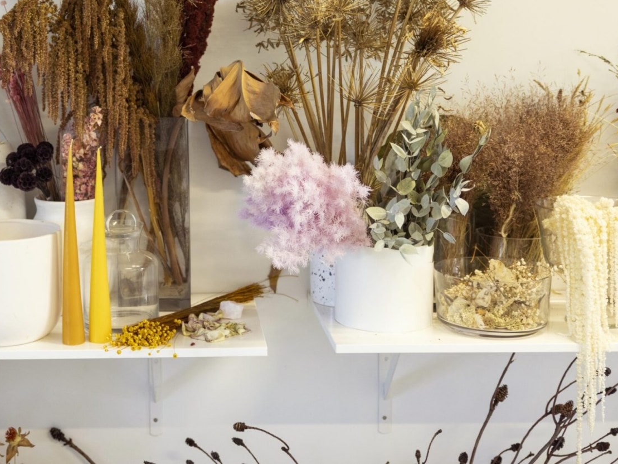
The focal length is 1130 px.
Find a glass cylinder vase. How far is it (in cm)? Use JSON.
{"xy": [164, 207], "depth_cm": 166.2}
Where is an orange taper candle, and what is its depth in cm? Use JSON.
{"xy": [70, 272], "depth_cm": 156.1}
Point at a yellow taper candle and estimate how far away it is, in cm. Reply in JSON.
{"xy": [100, 267], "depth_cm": 157.4}
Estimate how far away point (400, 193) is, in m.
1.547
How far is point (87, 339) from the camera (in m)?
1.592
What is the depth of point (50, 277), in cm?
157.7
